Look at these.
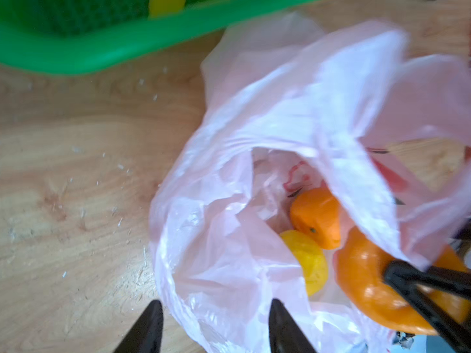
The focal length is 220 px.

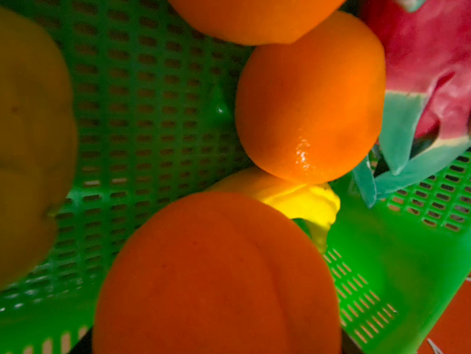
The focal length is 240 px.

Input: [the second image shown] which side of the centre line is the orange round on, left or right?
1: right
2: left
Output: 1
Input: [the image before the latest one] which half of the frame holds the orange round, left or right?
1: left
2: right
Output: 2
